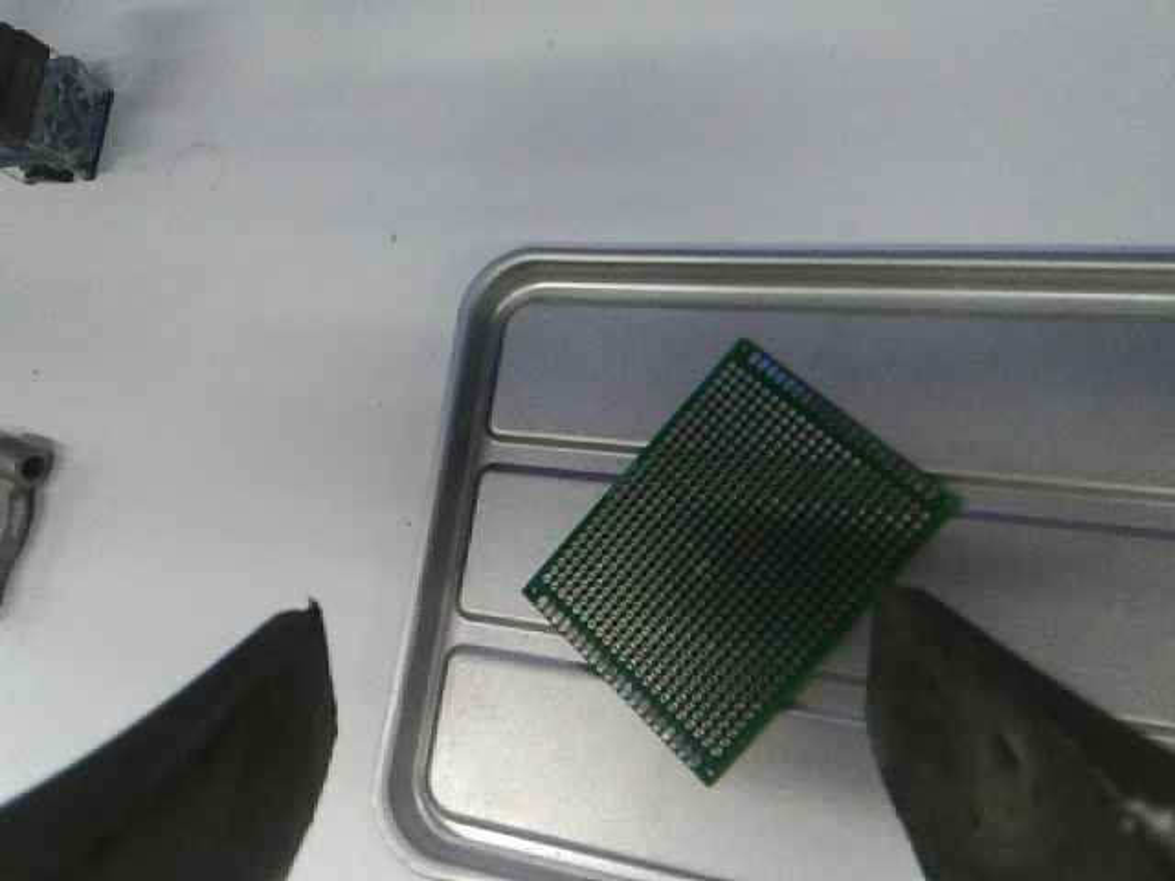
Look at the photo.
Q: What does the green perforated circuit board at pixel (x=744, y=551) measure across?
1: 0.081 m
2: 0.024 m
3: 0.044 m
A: 1
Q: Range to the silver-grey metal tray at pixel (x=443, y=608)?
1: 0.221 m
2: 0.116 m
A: 1
